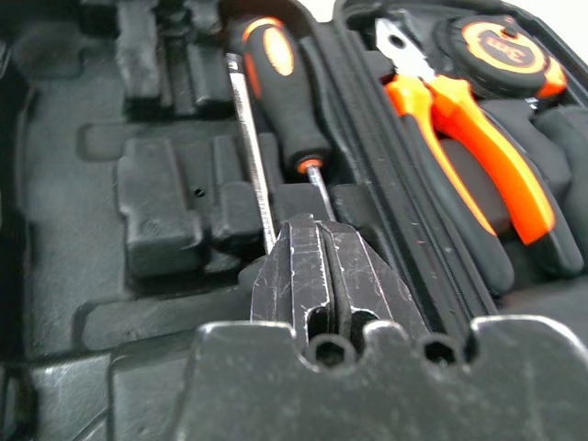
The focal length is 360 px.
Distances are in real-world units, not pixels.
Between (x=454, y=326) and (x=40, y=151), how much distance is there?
153mm

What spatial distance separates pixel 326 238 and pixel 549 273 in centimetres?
10.3

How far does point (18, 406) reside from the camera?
8.5cm

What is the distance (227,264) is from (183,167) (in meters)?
0.04

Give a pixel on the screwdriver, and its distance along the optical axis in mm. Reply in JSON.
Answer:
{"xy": [276, 86], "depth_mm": 149}

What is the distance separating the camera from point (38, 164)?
0.426 feet

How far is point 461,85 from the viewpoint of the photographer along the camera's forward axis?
0.16 meters

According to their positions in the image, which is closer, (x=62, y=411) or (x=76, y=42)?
(x=62, y=411)

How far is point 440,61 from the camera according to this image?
0.18 metres

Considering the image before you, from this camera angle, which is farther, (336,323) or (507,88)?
(507,88)

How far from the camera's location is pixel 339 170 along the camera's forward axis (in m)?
0.14

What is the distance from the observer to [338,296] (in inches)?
2.61

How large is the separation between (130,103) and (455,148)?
0.14 m

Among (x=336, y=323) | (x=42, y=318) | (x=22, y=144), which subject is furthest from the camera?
(x=22, y=144)

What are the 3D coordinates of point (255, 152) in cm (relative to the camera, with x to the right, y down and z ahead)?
(-1.2, -2.5, 13.5)

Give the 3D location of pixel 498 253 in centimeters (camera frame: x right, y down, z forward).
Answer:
(7.0, 1.2, 12.1)

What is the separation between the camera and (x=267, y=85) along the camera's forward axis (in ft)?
0.49

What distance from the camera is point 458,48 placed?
181 mm
